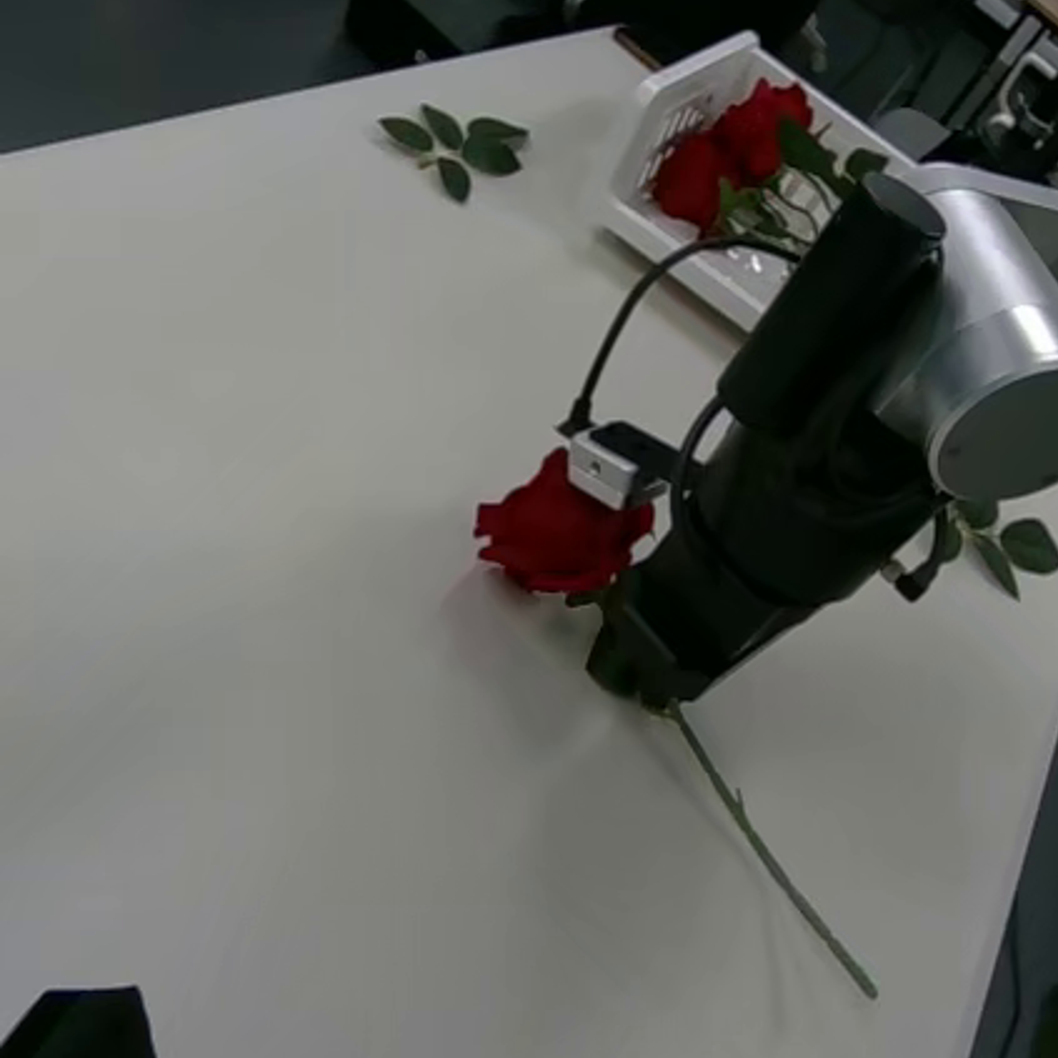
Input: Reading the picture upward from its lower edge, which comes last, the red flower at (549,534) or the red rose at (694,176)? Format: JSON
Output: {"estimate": "the red rose"}
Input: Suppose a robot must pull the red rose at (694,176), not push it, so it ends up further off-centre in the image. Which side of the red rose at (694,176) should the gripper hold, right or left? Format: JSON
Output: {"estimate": "right"}
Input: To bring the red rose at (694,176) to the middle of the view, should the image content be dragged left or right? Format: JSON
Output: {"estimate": "left"}
